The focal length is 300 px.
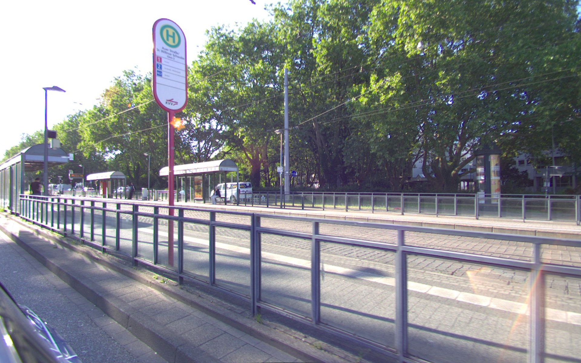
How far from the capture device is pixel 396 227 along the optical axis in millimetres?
10822

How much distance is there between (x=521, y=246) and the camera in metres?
7.63

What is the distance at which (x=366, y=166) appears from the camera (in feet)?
206

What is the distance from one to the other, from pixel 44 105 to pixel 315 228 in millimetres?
9943

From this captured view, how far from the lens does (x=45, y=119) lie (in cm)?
983

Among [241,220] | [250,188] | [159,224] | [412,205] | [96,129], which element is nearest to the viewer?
[159,224]

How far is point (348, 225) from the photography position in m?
12.0

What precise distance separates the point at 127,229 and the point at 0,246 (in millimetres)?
2946

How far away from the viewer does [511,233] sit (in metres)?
8.59

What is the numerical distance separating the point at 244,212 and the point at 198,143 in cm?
2823

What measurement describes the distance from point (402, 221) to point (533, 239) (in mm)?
3596

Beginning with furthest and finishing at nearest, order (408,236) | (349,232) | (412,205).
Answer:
1. (412,205)
2. (349,232)
3. (408,236)

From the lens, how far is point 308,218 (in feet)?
44.1

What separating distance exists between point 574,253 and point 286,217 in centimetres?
990

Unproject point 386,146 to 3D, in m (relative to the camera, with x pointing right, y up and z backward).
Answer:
(7.61, 2.51, -22.87)

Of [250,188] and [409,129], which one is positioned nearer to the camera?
[409,129]

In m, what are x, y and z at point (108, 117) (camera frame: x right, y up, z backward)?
(-27.36, 9.38, -46.54)

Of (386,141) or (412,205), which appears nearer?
(386,141)

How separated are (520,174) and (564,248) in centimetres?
5854

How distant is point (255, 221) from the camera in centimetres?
1369

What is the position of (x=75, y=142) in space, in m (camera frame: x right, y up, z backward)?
(-48.58, 8.47, -69.60)

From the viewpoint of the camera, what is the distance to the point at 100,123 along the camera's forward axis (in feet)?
158

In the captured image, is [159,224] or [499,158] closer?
[159,224]
